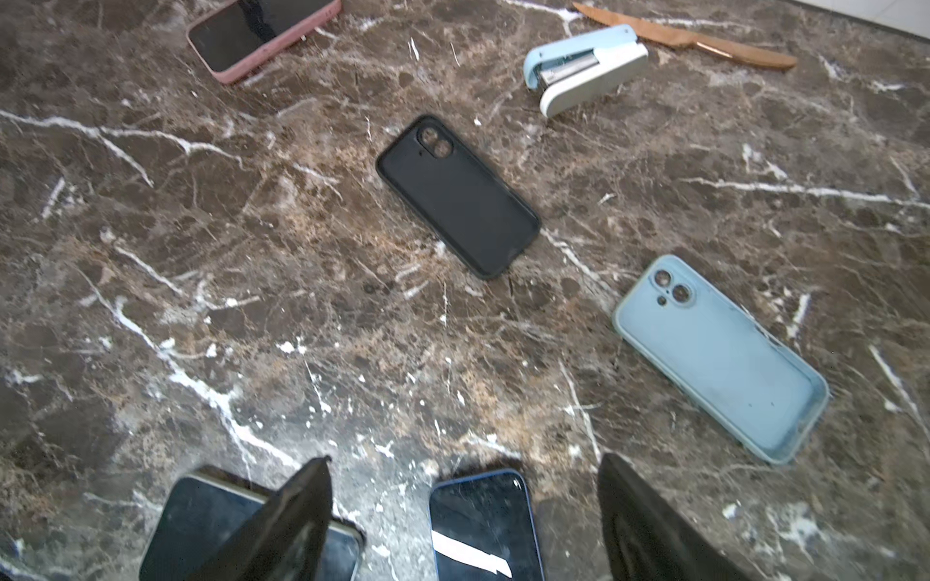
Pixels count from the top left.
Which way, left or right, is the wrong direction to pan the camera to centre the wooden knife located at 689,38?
left
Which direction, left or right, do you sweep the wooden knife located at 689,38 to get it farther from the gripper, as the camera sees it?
right
